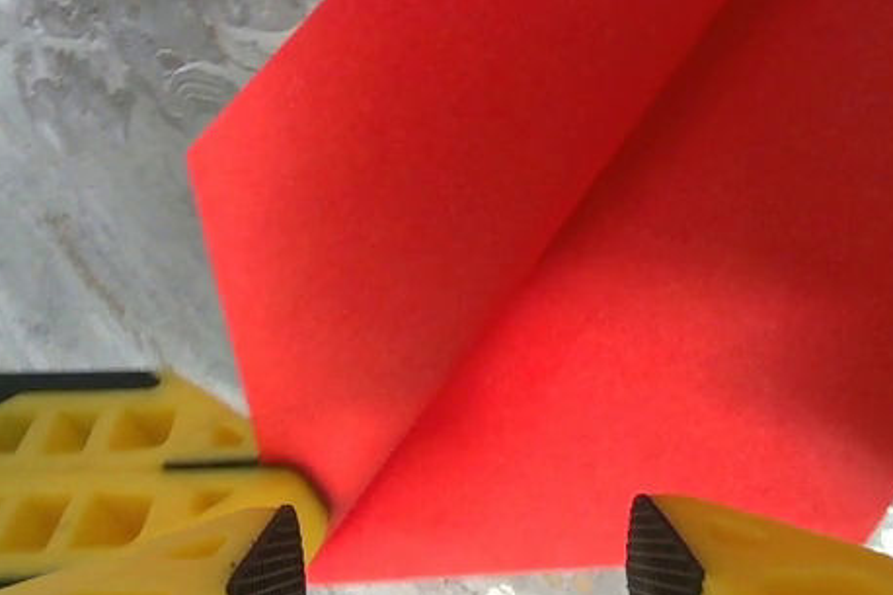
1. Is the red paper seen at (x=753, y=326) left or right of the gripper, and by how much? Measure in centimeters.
4.0 to the right
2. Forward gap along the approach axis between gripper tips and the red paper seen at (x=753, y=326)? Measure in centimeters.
2.1
